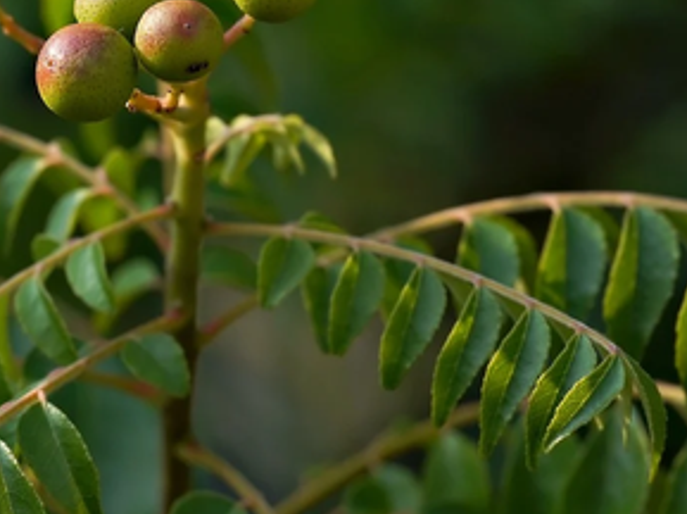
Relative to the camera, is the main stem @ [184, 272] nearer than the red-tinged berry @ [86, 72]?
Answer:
nope
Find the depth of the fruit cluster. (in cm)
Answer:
approx. 29.5 centimeters
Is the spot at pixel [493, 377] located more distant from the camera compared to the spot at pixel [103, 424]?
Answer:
nope
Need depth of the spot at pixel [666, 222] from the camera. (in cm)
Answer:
approx. 34.2 centimeters
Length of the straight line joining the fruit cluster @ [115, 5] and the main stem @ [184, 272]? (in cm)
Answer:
approx. 5.2 centimeters
